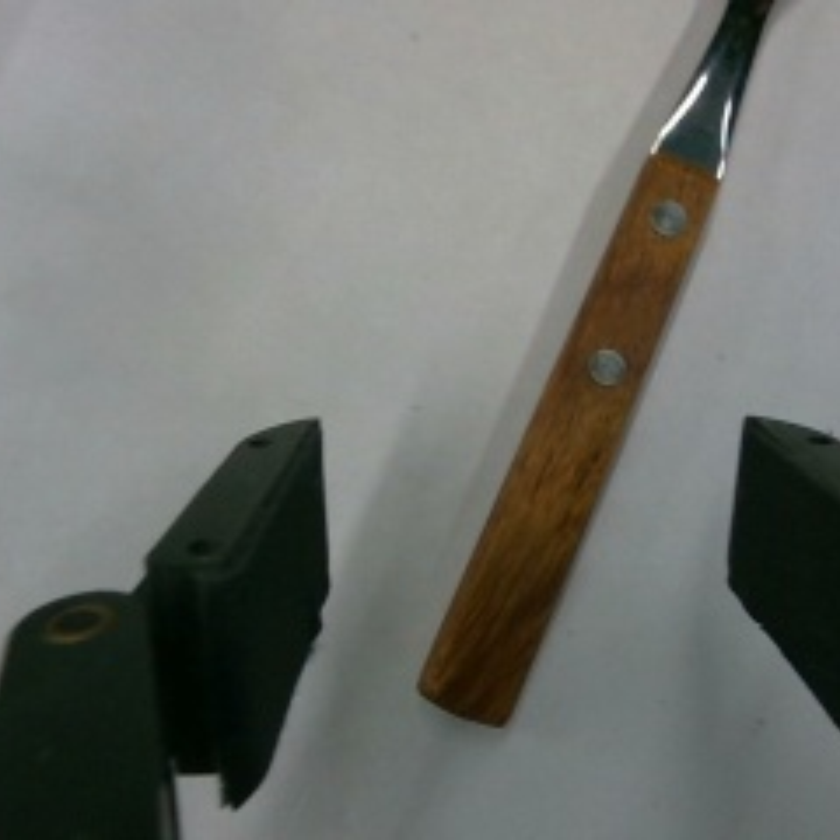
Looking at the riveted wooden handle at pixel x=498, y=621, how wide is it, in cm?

Approximately 1.6 cm.

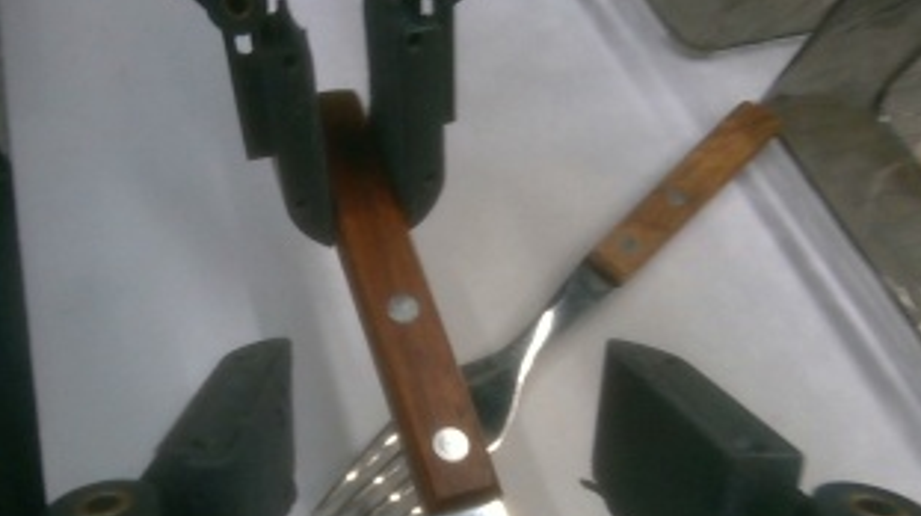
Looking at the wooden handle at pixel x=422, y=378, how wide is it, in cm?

Approximately 1.4 cm.

